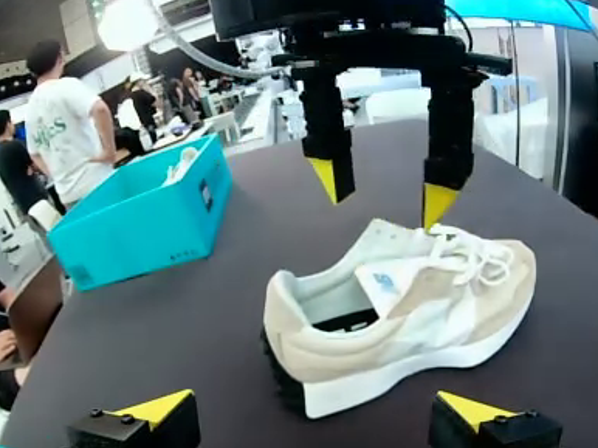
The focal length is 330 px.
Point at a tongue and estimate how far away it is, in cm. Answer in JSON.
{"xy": [386, 281], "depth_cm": 25.5}
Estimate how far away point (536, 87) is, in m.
1.846
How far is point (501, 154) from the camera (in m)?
1.757
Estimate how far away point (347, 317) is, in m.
0.299
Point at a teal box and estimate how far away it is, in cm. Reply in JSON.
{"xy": [138, 225], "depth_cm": 46.8}
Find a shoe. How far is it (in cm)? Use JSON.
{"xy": [414, 299], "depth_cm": 22.4}
